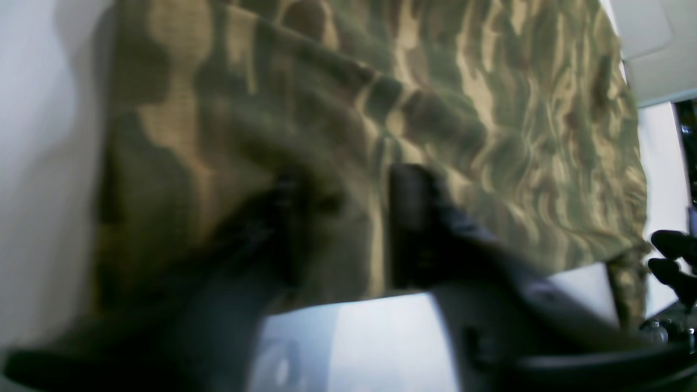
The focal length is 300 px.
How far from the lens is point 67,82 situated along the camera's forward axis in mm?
81

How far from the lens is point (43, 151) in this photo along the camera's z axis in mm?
77

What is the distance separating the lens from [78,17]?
0.271 feet

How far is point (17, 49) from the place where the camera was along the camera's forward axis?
7.5 centimetres

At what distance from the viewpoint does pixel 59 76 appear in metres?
0.080

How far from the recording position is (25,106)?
0.247ft

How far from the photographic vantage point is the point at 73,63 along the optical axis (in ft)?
0.268

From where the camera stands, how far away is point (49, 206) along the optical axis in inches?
2.99
